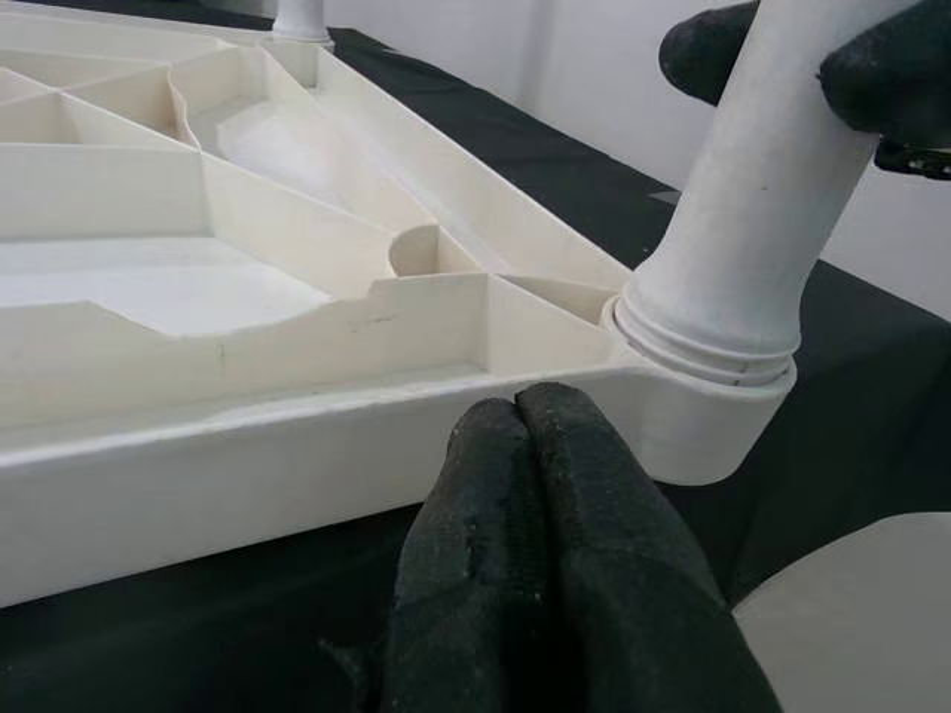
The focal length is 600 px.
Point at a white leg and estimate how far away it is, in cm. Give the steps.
Location: (708, 308)
Edge pixels: (704, 150), (845, 204)
Size in the image = sqrt((845 - 704)**2 + (204 - 150)**2) = 151 px
Actual size ~ 3.4 cm
Depth = focal length * actual size / size in the image = 600 * 3.4 / 151 = 13.5 cm
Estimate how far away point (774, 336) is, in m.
0.151
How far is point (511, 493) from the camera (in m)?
0.066
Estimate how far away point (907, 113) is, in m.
0.110
